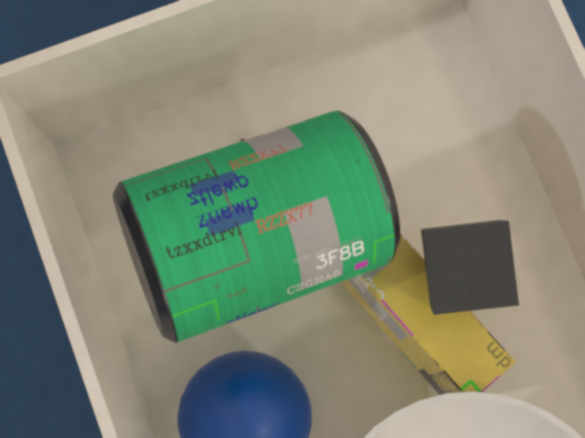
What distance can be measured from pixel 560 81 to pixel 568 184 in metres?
0.066

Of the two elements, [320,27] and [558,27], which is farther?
[320,27]

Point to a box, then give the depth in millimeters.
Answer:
(424, 335), 470 millimeters

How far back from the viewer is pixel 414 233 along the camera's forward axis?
554 mm

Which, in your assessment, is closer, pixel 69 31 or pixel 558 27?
pixel 558 27

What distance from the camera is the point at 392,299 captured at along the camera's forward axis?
0.473 metres

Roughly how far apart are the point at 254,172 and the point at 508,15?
0.183m

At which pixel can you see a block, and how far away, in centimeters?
(470, 266), 43.3 centimeters

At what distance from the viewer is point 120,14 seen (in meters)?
0.583

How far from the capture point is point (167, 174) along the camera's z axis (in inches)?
16.43

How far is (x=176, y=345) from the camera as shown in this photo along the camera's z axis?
0.543 m

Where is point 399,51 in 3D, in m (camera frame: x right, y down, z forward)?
(0.062, -0.097, 0.575)

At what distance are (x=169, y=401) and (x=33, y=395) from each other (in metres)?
0.075

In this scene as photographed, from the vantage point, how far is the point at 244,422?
0.463 meters

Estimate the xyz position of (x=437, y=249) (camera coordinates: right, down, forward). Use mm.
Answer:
(63, 13, 435)

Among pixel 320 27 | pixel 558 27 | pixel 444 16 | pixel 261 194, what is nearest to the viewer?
pixel 261 194

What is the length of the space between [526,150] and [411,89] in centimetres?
7.3

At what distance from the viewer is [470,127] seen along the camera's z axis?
56.6cm

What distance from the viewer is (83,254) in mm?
519
